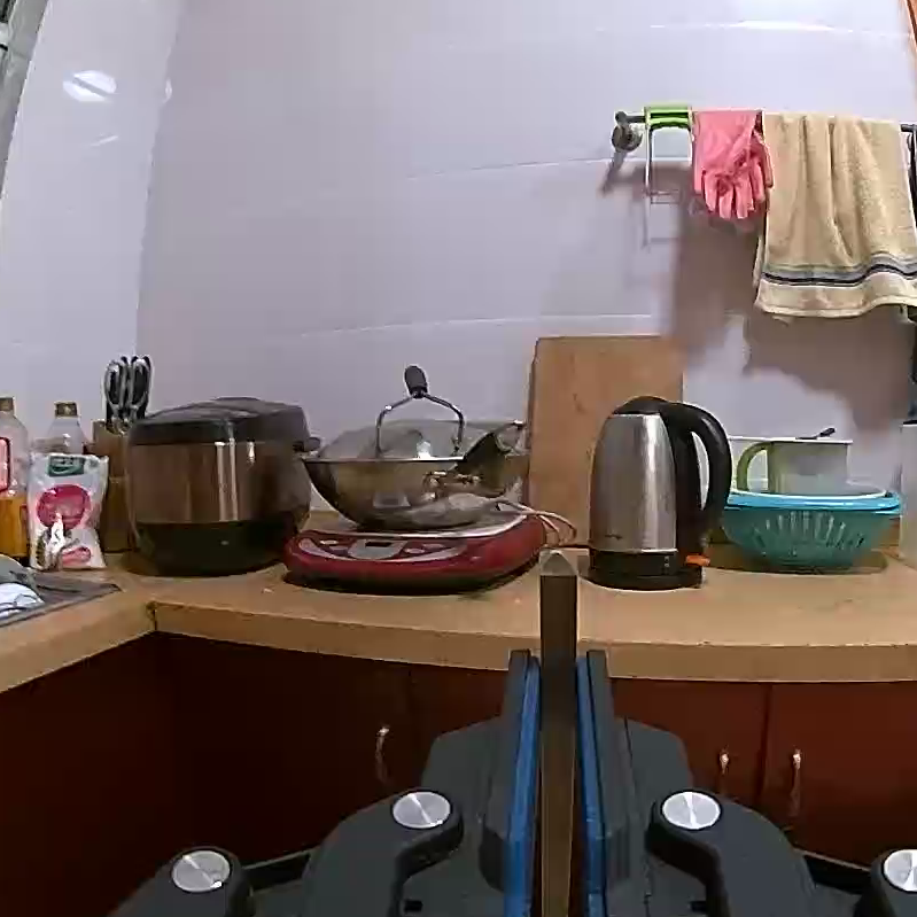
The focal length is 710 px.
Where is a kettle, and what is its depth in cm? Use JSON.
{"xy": [651, 521], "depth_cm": 85.5}
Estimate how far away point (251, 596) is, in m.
0.805
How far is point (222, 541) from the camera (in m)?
0.894
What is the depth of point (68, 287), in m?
1.157
